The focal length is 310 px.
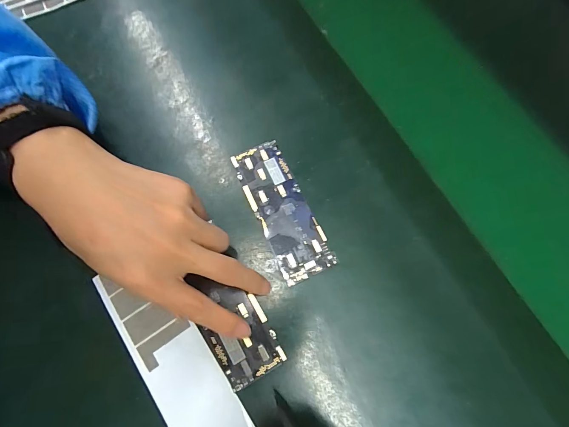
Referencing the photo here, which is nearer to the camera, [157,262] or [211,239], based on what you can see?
[157,262]

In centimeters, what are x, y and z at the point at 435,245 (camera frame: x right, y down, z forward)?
(12.3, 2.6, 25.1)

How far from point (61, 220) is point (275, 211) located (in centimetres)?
14.8

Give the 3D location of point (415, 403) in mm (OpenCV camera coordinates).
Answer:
(93, 135, 219)

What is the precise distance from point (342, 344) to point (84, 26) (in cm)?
41.0

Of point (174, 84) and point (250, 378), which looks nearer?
point (250, 378)

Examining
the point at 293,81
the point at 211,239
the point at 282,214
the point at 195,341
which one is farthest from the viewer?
the point at 293,81

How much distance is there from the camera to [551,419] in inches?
8.44

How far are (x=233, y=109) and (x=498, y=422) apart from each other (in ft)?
1.074

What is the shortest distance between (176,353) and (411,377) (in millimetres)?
173

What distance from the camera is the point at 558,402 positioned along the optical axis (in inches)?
8.55

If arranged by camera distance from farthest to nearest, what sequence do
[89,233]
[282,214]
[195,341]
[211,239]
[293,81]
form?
1. [293,81]
2. [282,214]
3. [195,341]
4. [211,239]
5. [89,233]

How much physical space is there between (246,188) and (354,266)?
0.112m

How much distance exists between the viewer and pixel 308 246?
25.2cm

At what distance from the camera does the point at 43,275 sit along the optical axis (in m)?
0.253

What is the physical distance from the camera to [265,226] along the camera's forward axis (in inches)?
10.17

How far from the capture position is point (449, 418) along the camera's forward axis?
0.215 m

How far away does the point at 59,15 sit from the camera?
33.5cm

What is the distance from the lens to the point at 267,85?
0.988 ft

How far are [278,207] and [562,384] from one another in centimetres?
24.5

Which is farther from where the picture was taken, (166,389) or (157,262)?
(166,389)

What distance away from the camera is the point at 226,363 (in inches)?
8.82

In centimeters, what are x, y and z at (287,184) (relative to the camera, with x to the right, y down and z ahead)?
(0.2, -2.5, 26.8)
